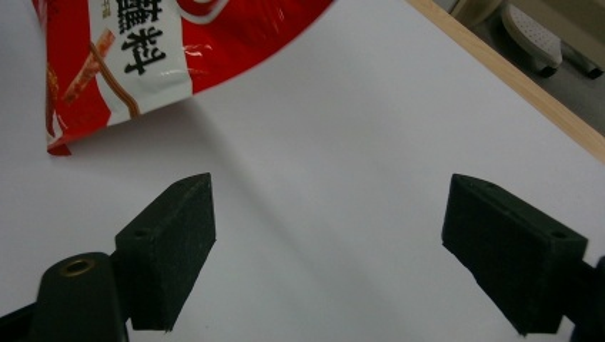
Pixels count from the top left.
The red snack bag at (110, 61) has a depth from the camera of 17 cm.
